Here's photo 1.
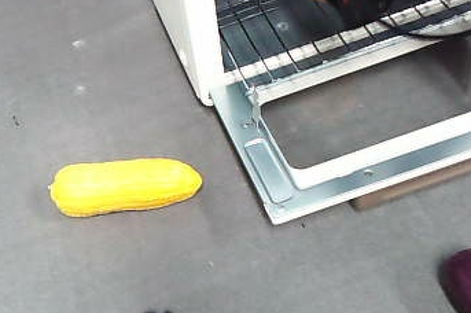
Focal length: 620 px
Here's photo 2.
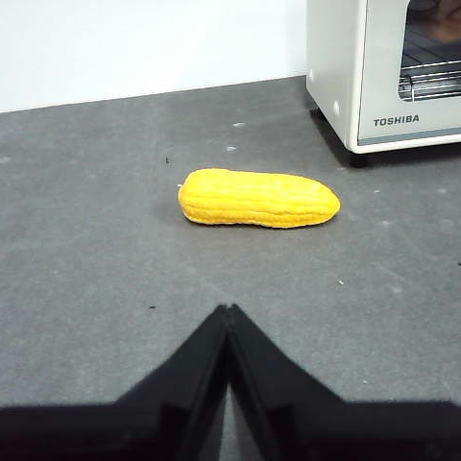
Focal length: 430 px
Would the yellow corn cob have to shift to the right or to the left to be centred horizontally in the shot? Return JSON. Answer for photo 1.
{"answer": "right"}
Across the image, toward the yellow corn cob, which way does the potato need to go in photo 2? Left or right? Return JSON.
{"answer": "left"}
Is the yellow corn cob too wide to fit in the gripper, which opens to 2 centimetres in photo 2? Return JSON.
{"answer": true}
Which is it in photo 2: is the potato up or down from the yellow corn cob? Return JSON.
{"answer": "up"}
